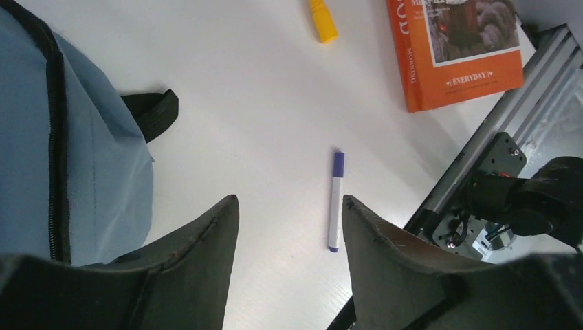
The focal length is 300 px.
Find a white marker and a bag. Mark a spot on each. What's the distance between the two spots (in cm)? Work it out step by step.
White marker: pixel (339, 156), depth ≈ 36.2 cm
Bag: pixel (78, 172), depth ≈ 20.1 cm
Offset in the image plane ≈ 20.5 cm
Depth offset = 36.2 - 20.1 = 16.1 cm
Distance = sqrt(offset in the image plane^2 + depth offset^2) = sqrt(20.5^2 + 16.1^2) = 26.1 cm
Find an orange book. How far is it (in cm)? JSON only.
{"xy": [456, 34], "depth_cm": 37.1}
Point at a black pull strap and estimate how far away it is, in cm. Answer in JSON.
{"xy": [152, 106], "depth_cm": 29.1}
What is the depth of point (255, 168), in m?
0.337
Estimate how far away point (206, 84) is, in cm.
31.6
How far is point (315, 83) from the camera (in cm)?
35.3
